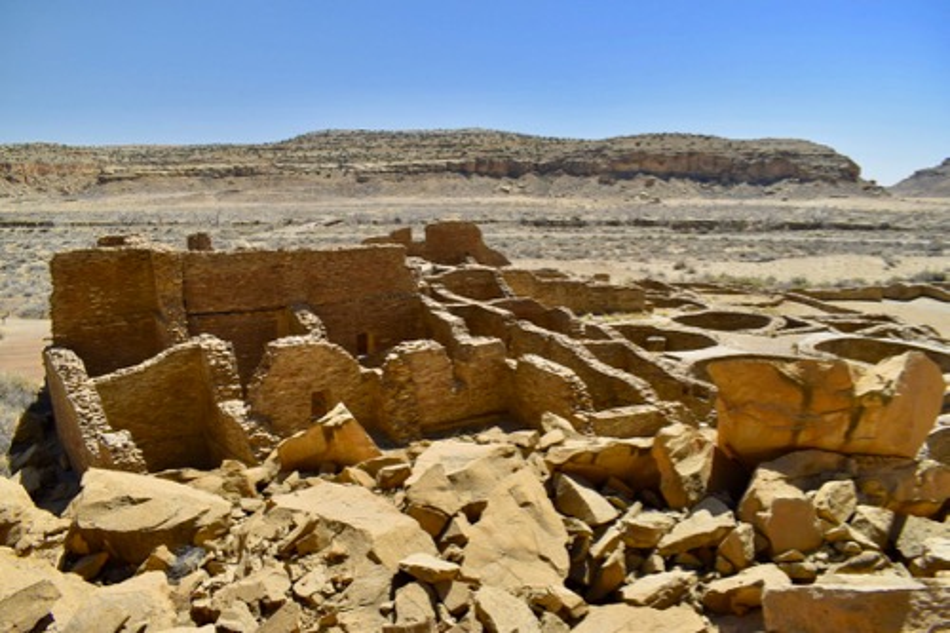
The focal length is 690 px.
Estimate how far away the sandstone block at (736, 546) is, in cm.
489.5
